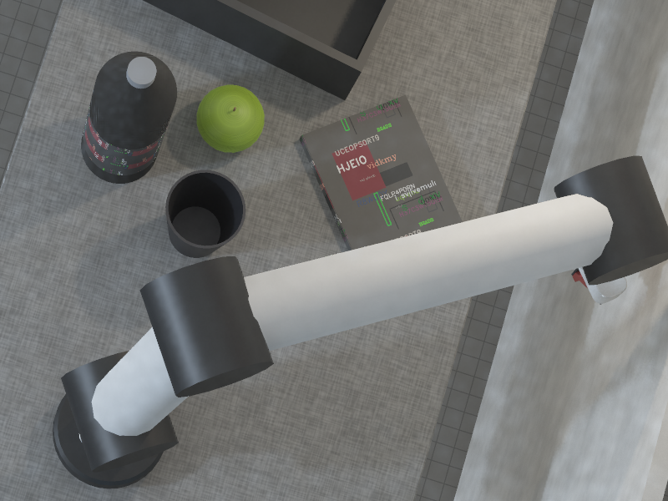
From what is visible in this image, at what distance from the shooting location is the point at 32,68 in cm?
393.0

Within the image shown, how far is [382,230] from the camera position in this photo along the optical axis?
3.16 m

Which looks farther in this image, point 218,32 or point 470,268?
point 218,32

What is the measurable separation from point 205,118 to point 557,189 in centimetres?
48.7

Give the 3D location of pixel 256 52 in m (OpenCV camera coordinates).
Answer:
(-0.089, -0.229, 3.189)

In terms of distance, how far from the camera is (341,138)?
125.20 inches

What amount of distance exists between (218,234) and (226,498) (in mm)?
302

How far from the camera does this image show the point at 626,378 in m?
2.96

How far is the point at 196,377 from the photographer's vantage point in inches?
99.51

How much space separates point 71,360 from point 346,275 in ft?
1.88

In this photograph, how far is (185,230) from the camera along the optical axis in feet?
10.31

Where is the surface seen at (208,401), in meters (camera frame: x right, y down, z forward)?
(-0.141, 0.169, 3.108)

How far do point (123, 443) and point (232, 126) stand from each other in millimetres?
425

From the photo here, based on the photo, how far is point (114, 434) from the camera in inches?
113.52

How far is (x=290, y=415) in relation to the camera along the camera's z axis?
3.12 metres

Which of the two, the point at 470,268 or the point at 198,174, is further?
the point at 198,174

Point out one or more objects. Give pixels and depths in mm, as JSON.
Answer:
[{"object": "book", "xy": [379, 175], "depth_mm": 3177}]

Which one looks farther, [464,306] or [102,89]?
[464,306]
